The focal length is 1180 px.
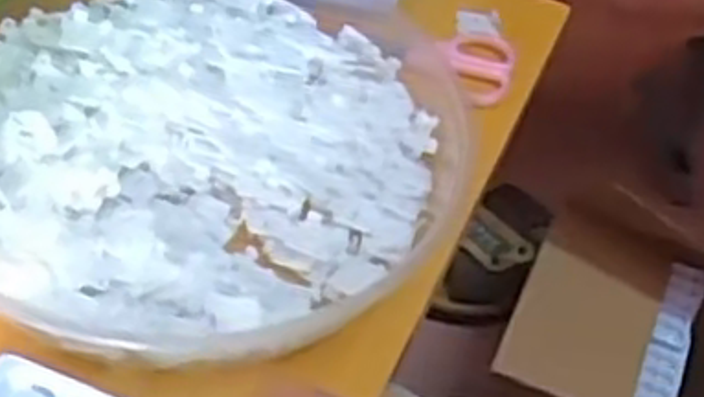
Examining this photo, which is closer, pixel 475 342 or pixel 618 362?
pixel 618 362

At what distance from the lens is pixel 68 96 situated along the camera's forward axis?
0.49m

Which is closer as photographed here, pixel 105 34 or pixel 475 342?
pixel 105 34

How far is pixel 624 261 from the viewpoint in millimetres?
968

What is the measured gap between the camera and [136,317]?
1.429 feet

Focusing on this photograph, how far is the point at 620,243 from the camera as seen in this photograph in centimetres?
97.2

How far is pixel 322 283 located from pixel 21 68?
163 millimetres

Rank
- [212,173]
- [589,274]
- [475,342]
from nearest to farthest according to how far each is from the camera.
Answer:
[212,173]
[589,274]
[475,342]

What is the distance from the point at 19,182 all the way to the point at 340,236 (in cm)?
12.9

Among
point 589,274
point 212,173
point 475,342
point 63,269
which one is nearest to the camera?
point 63,269

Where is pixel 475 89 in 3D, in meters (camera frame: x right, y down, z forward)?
(0.058, -0.052, 0.561)

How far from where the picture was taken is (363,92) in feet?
1.73

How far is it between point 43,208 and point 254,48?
0.430ft

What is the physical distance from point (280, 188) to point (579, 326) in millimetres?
544

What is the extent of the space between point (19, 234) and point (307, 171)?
12.1cm

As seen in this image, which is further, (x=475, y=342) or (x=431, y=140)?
(x=475, y=342)

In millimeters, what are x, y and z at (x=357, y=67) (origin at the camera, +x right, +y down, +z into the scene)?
(2, -60, 540)

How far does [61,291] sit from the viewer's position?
1.426 ft

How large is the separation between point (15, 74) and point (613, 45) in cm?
59.9

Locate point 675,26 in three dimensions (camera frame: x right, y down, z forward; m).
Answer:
(0.264, -0.140, 0.962)

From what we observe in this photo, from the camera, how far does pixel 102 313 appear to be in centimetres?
43.3

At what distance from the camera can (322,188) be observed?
490 millimetres

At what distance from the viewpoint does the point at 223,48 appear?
1.732 ft
